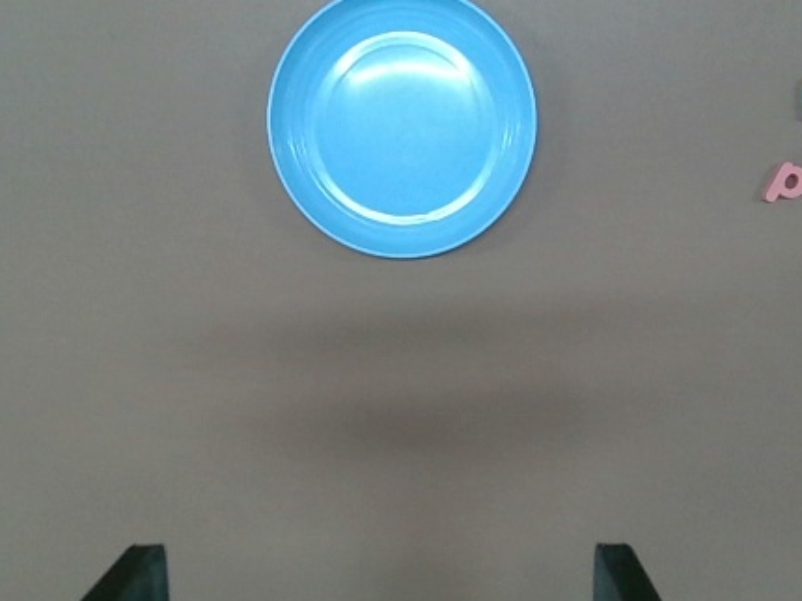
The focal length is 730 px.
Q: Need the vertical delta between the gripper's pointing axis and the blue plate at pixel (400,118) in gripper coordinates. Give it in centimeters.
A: Approximately 15.5cm up.
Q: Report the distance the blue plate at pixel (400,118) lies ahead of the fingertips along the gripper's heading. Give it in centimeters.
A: About 39.9cm, forward only.
